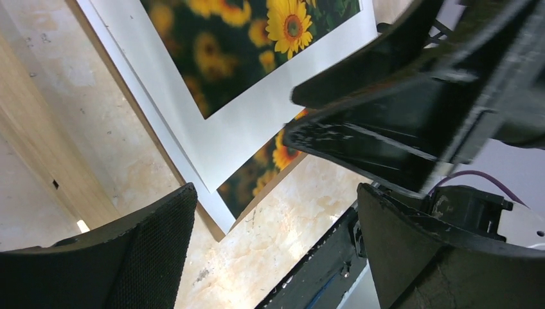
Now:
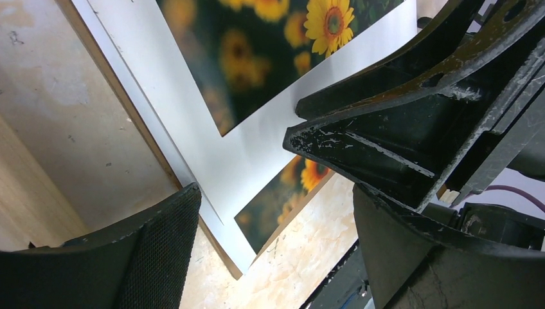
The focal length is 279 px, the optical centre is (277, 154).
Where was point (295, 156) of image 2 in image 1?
[269, 140]
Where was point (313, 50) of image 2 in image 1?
[276, 49]
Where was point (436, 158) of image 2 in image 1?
moved
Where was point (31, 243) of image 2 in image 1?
[54, 183]
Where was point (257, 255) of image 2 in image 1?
[236, 221]
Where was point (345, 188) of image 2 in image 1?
[318, 172]
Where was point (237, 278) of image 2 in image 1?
[218, 240]
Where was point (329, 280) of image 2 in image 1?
[309, 257]
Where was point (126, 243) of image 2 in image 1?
on the gripper
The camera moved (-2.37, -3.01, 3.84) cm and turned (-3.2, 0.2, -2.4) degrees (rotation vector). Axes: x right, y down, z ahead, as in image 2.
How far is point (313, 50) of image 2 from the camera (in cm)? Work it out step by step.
Same point in image 1: (276, 49)
Lens distortion: small
Corrected for the turn = (276, 49) rotated by (3.2, -0.2, 2.4) degrees = (280, 31)
Disparity in x = 280 - 313 = -33 px
Pixels from centre = 280 - 277 = 3 px
Depth = (focal length * move right - pixels from centre * move ahead) / disparity = (279 * (-2.37) - 3 * 3.84) / (-33) = (-661.23 - 11.52) / (-33) = -672.75 / (-33) = 20.4 cm
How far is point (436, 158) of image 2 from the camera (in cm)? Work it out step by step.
Same point in image 1: it moved, so can't triangulate
Estimated depth ≈ 13.2 cm
